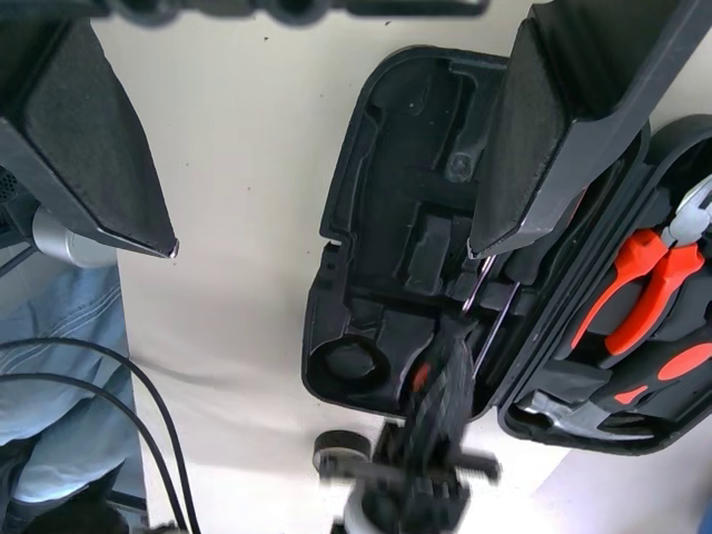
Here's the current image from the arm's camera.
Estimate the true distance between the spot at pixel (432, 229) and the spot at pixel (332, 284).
Approximately 0.067 m.
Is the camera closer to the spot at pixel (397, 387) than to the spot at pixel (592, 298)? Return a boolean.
False
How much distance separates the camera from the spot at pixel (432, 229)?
Around 0.241 m.
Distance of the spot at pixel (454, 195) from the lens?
Somewhere near 0.240 m.
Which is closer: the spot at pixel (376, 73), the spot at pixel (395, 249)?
That's the spot at pixel (376, 73).
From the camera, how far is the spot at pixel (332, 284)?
Estimated at 0.262 m.
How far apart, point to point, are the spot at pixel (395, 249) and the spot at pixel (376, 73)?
0.103 m or so.
